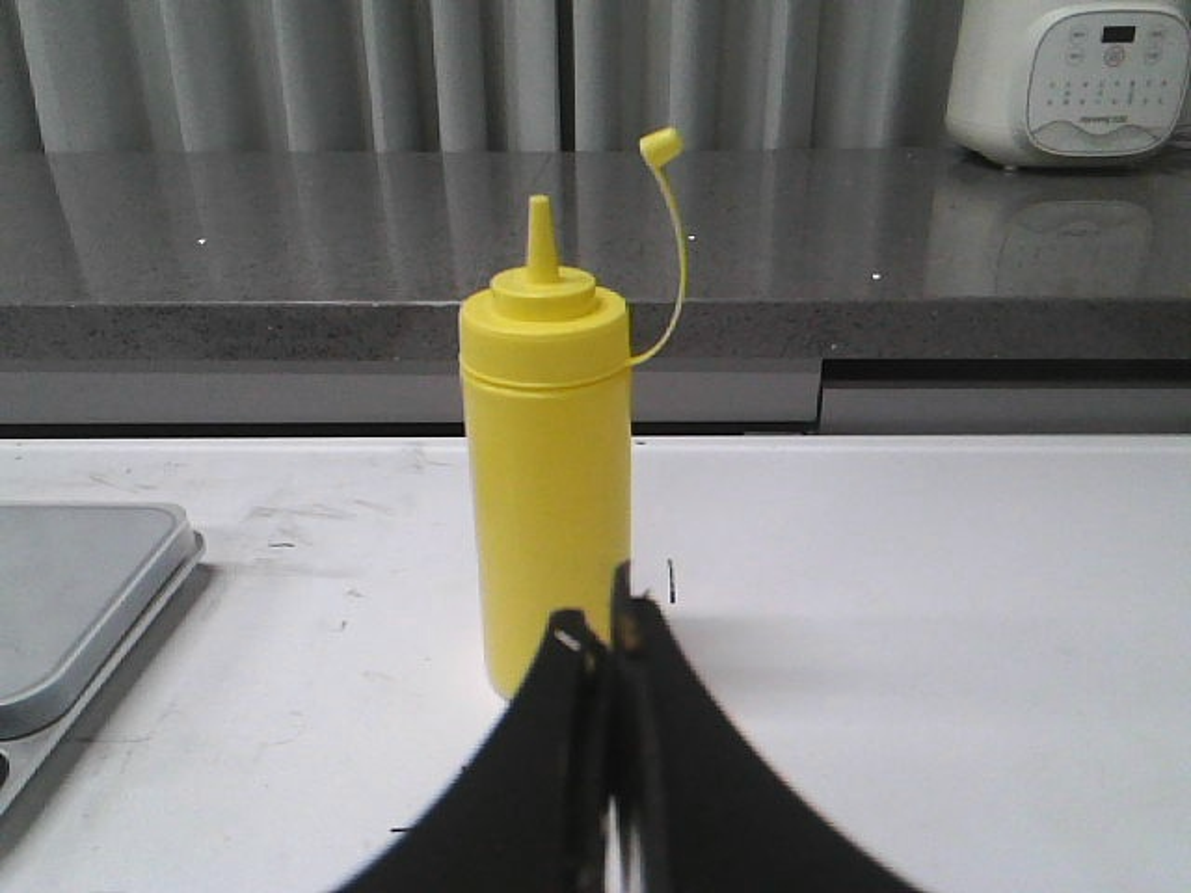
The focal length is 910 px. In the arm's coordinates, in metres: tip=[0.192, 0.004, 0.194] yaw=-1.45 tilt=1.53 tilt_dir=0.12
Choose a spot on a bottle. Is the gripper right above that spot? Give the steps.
Bottle: at (544, 492)
Where the gripper would land: below the image
Error right in the image ≈ -0.023 m
Error up in the image ≈ 0.192 m
Image right, in the arm's axes = (cos(yaw), sin(yaw)) = (cos(-1.45), sin(-1.45)) = (0.121, -0.993)
Image up, in the arm's axes = (-sin(yaw), cos(yaw)) = (0.993, 0.121)
Move = error right × image right + error up × image up = -0.023 × (0.121, -0.993) + 0.192 × (0.993, 0.121) = (0.188, 0.046) m
Target = tip + move = (0.192, 0.004) + (0.188, 0.046) = (0.380, 0.050) m
Distance to move = √(0.188² + 0.046²) = 0.194 m
Lined up (within 0.02 m)? 0.194 ≥ 0.02, so no
